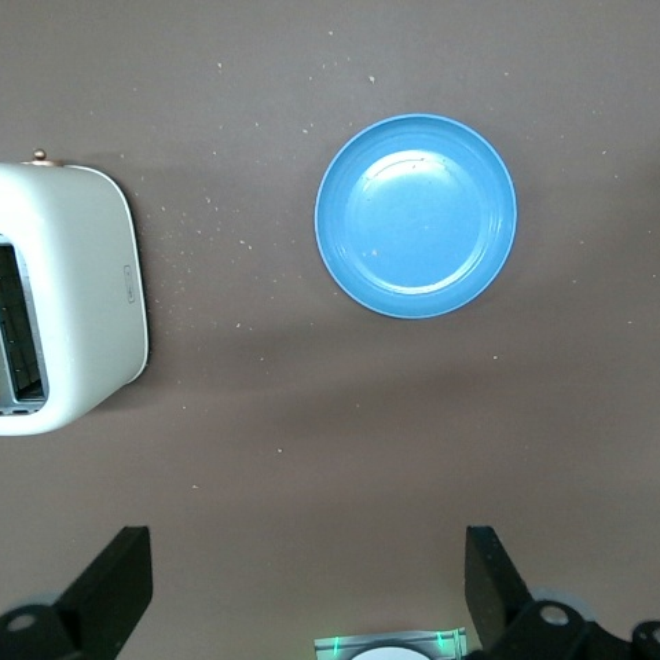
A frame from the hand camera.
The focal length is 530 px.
How far and in which direction is the toaster from the gripper's fingertips? Give it as x, y, z in cm using camera axes x forward, y right, z down.
[24.2, -22.2, -14.1]
